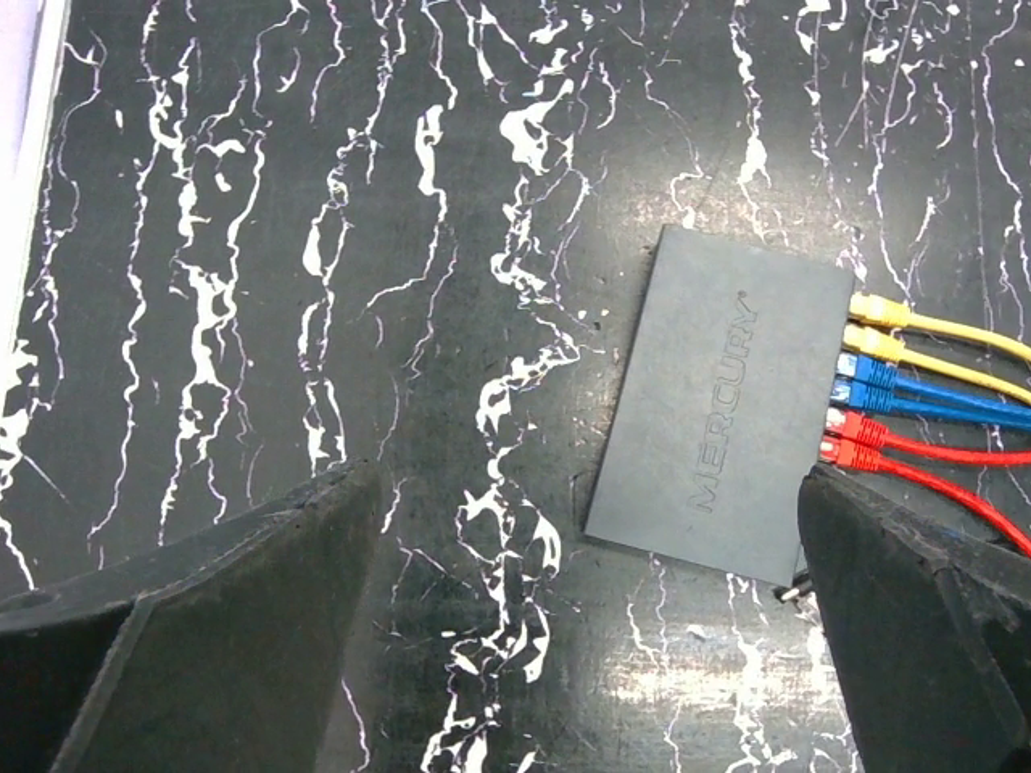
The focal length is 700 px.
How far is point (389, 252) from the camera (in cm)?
36.7
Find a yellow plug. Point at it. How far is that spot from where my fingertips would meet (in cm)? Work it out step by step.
Where the fingertips would meet: at (588, 476), depth ~ 14.9 cm
Yellow plug: at (875, 310), depth ~ 35.2 cm
Forward = object depth - fingertip depth = 35.2 - 14.9 = 20.3 cm
Right of the fingertips ~ 14.2 cm
Down from the fingertips ~ -6.0 cm
Straight-line distance = sqrt(forward**2 + right**2 + down**2) = sqrt(20.3**2 + 14.2**2 + (-6.0)**2) = 25.5 cm
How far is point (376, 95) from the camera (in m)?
0.38
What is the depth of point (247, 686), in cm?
9.3
